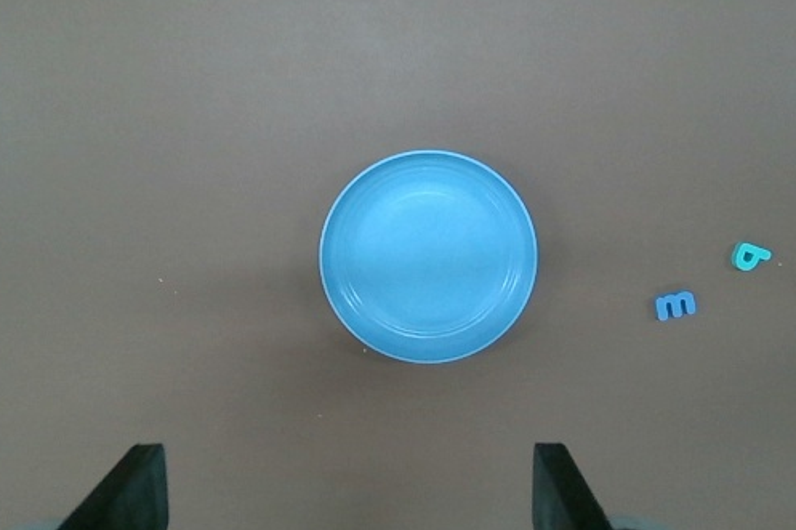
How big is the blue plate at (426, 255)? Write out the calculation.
True size ≈ 19.5 cm
Edges: (321, 256), (535, 256)
Size in the image = 535 − 321 = 214 px
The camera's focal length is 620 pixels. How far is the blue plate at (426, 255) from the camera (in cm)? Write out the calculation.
Depth = focal length × true size / size in the image = 620 × 19.5 / 214 = 56.5 cm
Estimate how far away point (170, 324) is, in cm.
59.8
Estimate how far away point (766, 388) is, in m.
0.607
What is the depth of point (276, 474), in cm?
62.0
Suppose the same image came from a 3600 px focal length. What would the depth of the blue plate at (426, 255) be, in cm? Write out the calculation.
Depth = focal length × true size / size in the image = 3600 × 19.5 / 214 = 328.0 cm
